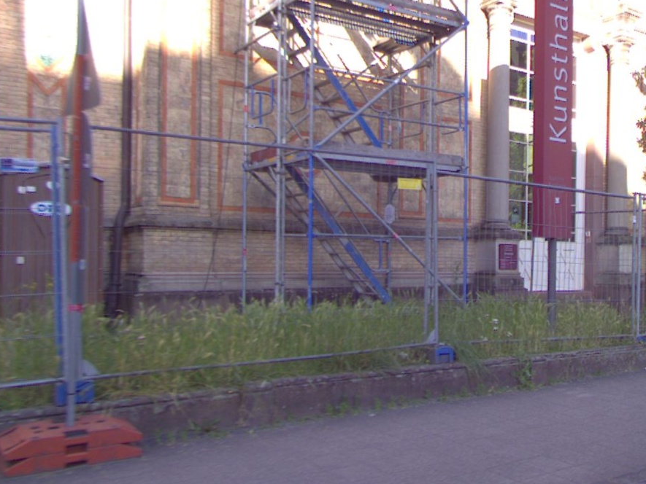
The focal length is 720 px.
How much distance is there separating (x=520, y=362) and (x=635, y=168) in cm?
976

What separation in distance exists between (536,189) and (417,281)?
3.34m

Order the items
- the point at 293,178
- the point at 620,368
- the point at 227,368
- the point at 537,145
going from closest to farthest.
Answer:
the point at 227,368 < the point at 620,368 < the point at 537,145 < the point at 293,178

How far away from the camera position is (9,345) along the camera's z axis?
223 inches

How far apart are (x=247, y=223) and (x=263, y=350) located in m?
4.46

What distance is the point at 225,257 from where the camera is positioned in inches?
426

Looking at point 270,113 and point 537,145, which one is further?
point 270,113

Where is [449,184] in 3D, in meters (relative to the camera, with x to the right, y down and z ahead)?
(2.28, -1.01, 12.90)

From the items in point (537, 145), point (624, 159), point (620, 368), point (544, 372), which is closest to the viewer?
point (544, 372)

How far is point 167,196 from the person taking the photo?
10.4m

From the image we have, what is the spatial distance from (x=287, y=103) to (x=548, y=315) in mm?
5036

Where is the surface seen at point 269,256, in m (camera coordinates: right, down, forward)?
(-0.77, 0.21, 11.05)

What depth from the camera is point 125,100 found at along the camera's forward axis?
1076 cm

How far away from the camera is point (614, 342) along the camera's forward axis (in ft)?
28.7

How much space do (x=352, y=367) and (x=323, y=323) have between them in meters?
0.65

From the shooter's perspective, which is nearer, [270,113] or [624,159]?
[270,113]

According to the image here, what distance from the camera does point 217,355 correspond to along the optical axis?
6253 mm

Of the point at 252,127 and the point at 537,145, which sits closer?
the point at 537,145

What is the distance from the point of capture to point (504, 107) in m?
13.0

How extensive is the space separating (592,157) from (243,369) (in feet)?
37.2

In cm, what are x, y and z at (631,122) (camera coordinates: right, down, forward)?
(692, -259, 1559)

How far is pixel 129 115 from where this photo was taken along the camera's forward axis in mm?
10798

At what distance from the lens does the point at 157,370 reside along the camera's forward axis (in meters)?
5.77
